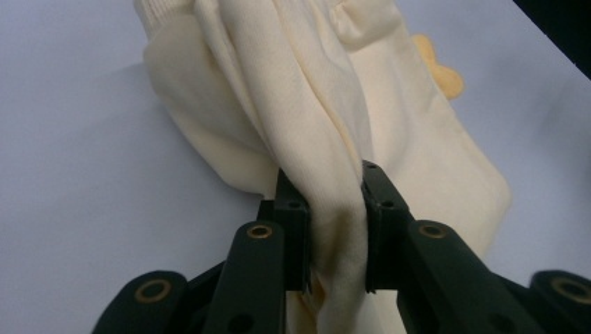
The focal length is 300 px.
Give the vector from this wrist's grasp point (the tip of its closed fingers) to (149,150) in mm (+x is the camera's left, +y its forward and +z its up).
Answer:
(75, 22, 15)

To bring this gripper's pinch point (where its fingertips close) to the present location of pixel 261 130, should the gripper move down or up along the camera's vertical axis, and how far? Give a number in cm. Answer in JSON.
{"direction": "up", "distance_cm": 1.8}

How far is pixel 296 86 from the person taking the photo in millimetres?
81

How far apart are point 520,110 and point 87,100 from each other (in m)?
0.333

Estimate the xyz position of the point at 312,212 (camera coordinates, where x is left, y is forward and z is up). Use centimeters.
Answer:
(-0.5, 8.2, -1.2)

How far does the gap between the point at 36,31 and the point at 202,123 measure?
0.107 meters

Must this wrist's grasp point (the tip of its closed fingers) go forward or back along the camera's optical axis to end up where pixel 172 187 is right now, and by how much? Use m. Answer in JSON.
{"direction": "forward", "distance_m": 0.019}

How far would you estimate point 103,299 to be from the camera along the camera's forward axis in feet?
0.355

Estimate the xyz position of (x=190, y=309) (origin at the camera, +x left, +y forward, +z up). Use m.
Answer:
(0.021, 0.061, -0.029)

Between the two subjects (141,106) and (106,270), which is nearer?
(106,270)

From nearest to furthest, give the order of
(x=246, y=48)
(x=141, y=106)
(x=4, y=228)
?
(x=246, y=48), (x=4, y=228), (x=141, y=106)

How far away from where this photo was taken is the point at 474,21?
0.314 meters

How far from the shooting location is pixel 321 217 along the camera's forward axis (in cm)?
8.2

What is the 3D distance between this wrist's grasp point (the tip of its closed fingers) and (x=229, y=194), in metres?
0.050

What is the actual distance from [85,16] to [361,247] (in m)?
0.171

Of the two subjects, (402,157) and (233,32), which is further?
(402,157)

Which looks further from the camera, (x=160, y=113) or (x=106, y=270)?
(x=160, y=113)

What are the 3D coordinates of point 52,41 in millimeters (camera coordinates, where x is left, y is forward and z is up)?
(112, 138, 58)

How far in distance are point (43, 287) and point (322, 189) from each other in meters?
0.103

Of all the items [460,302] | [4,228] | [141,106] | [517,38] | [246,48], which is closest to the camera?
[460,302]

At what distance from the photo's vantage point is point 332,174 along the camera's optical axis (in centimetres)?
8.2

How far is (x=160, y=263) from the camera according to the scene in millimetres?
120

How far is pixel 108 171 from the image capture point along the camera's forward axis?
12.5cm

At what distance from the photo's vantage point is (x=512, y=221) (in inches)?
8.26

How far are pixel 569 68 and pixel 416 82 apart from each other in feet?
1.095

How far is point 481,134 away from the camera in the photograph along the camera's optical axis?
0.782 feet

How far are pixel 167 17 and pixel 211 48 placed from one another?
0.070 ft
